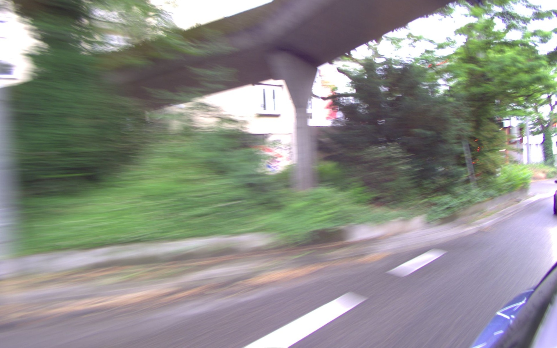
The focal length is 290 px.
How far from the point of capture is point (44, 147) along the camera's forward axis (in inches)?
172

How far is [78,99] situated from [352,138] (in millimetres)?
6487

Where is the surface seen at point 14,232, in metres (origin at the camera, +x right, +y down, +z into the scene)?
(-3.45, 0.79, 3.82)

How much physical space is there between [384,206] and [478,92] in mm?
5957

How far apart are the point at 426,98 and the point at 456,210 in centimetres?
313

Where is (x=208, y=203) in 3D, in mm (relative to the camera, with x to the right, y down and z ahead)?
(-1077, 510, 4647)

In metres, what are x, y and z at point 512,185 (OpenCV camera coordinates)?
(10.15, 0.61, 12.32)

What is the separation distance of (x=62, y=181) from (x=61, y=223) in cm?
96

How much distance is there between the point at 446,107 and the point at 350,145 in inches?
107

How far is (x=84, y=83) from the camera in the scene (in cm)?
480

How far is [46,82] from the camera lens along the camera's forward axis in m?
4.33

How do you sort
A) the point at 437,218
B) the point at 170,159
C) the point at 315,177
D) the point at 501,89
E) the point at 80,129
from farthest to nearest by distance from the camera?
1. the point at 501,89
2. the point at 315,177
3. the point at 437,218
4. the point at 170,159
5. the point at 80,129

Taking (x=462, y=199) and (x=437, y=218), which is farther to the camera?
(x=462, y=199)

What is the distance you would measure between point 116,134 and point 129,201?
2580mm

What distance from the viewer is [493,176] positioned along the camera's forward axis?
1186cm

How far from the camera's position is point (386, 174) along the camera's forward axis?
795 cm

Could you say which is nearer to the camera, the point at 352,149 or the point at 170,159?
the point at 170,159

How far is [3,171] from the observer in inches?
158

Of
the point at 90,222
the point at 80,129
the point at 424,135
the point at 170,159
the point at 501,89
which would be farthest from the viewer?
the point at 501,89

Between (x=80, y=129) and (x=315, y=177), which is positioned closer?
(x=80, y=129)

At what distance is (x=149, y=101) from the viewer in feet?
35.4

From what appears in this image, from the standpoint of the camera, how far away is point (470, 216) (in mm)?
8134

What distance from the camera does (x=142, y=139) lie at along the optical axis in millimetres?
6800
